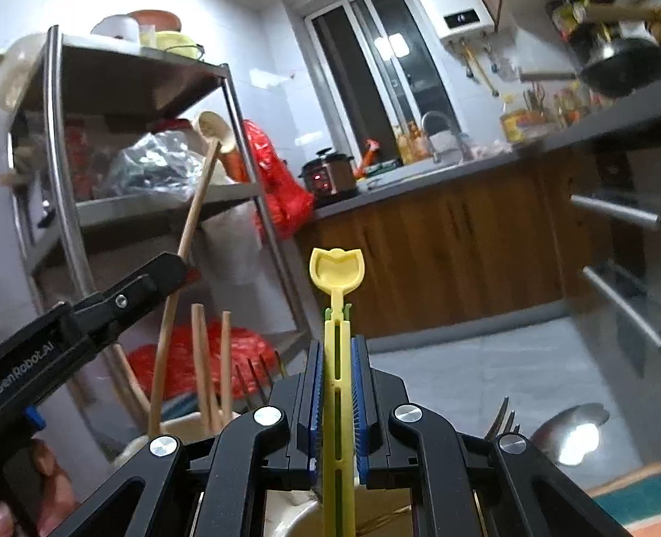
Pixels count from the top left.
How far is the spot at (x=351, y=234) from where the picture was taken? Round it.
Roughly 1.6 m.
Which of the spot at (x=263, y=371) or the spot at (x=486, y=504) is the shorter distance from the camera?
The spot at (x=486, y=504).
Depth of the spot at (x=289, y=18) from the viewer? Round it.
Roughly 1.8 m.
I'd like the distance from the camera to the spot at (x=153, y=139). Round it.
Roughly 0.6 m.
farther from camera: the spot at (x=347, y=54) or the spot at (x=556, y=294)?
The spot at (x=347, y=54).
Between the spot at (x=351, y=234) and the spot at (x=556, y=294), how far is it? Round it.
Roughly 1.0 m.
